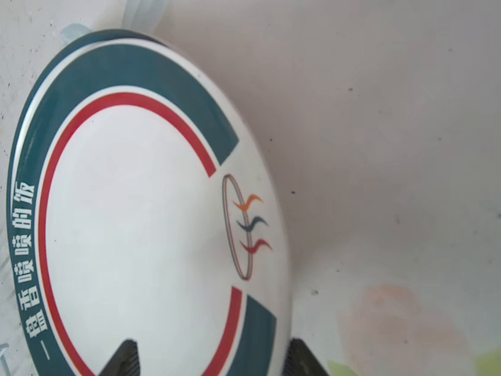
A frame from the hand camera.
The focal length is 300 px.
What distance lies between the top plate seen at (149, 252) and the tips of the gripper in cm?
7
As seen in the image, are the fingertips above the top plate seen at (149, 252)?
no
